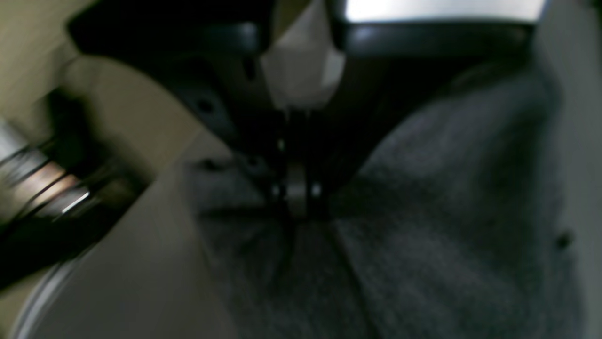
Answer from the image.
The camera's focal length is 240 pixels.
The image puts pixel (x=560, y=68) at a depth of 22 cm.
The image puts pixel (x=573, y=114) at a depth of 21 cm.
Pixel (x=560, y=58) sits 23 cm from the camera.
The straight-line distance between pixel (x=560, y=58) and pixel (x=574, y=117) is 6 cm.
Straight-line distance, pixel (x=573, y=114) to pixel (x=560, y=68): 5 cm.
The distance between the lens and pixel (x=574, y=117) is 21 cm.
